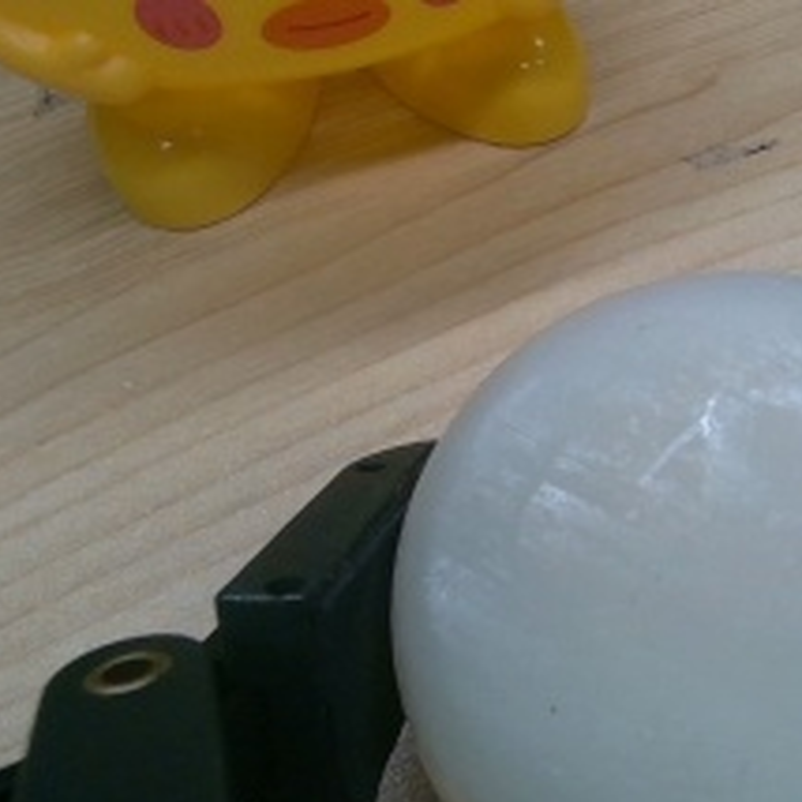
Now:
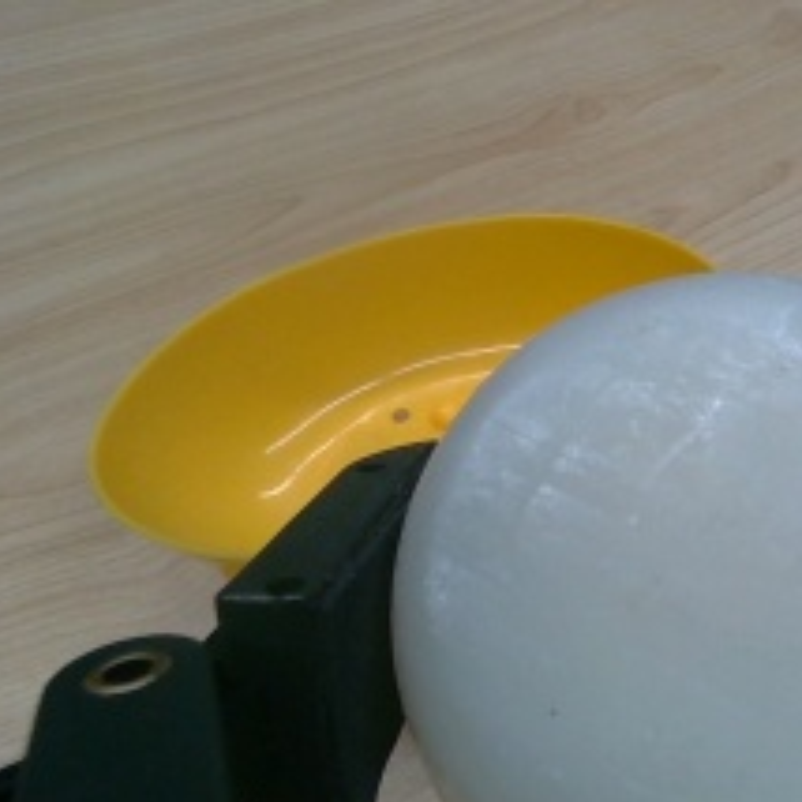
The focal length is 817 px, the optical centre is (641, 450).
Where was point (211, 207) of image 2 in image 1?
out of view
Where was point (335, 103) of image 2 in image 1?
out of view
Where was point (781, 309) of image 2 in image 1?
moved
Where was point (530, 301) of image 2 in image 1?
out of view
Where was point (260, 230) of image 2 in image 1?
out of view
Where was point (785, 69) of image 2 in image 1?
out of view
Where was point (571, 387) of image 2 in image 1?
moved
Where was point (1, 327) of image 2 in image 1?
out of view
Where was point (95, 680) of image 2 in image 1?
on the gripper
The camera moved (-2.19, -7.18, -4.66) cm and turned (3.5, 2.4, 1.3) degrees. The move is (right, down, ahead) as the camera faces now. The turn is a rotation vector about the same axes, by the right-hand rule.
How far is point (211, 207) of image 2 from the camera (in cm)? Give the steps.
Match in image 1: out of view, so can't triangulate
Estimated depth ~ 25.6 cm
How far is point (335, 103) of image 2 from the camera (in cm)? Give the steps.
Match in image 1: out of view, so can't triangulate
Estimated depth ~ 28.7 cm
